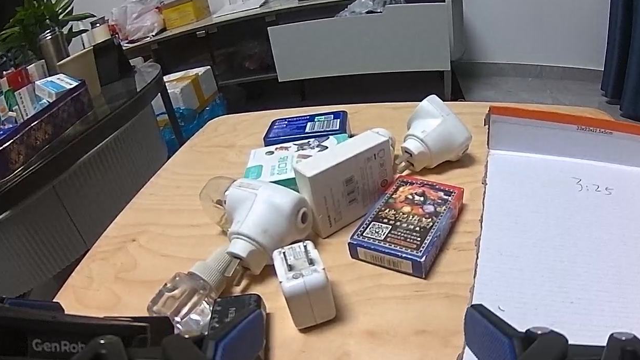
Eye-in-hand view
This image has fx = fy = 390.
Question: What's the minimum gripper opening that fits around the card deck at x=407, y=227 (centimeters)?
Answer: 5.7 cm

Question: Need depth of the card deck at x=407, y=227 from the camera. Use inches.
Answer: 10.3 in

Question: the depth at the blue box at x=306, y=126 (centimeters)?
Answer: 38.0 cm

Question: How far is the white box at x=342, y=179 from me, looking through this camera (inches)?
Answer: 10.8 in

